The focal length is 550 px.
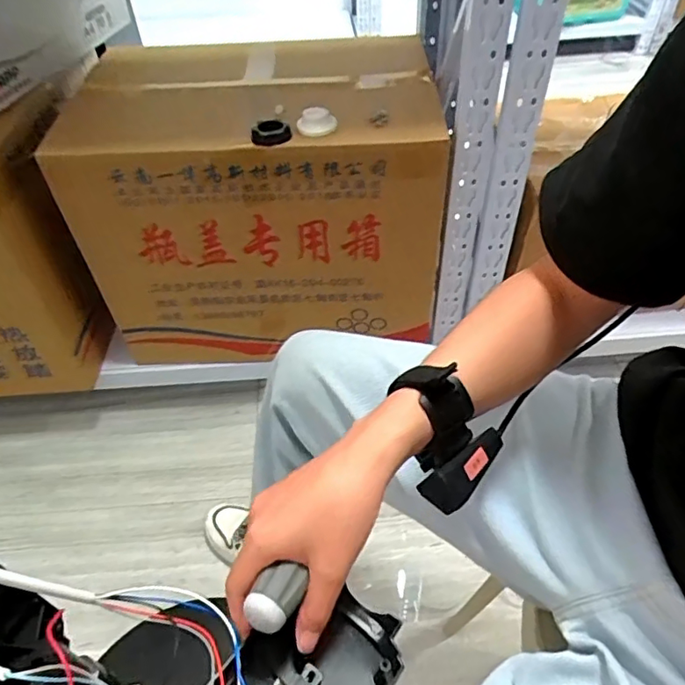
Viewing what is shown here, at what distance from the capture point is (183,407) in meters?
1.240

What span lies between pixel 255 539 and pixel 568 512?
250mm

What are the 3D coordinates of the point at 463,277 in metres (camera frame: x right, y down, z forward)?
(0.210, -0.113, 0.966)

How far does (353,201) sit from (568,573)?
1.910ft

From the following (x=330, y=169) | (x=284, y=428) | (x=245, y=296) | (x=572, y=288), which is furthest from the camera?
(x=245, y=296)

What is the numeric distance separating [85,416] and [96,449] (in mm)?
106

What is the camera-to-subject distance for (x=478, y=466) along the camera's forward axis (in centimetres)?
39.2

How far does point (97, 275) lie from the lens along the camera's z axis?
3.199 ft

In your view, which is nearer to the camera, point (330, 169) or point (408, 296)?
point (330, 169)

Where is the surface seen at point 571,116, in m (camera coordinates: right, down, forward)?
(0.473, -0.467, 1.146)

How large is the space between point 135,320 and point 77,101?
381mm

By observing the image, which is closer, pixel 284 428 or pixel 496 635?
pixel 284 428

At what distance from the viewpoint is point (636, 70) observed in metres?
2.101

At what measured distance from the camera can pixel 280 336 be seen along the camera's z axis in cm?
105.6

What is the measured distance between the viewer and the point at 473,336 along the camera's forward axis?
0.406 m

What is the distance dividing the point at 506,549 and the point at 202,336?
2.502 ft

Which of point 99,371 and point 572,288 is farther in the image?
point 99,371

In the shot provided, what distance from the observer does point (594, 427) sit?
47.6cm

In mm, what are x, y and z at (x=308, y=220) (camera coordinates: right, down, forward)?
(-53, -190, 868)

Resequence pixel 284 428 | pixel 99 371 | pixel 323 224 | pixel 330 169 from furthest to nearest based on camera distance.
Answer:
pixel 99 371, pixel 323 224, pixel 330 169, pixel 284 428

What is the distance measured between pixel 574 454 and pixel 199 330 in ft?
2.508

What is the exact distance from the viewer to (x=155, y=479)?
1.121 meters

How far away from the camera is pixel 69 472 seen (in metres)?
1.147
